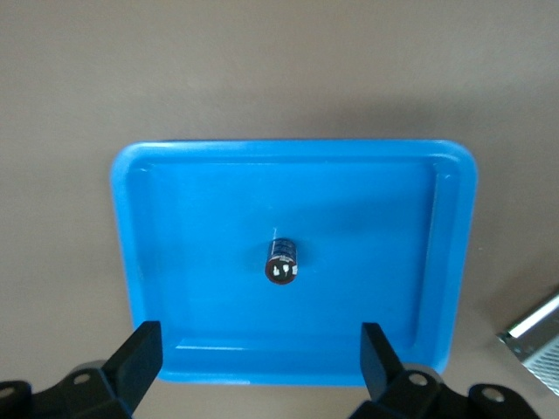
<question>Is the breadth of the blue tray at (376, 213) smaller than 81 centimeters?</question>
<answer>Yes</answer>
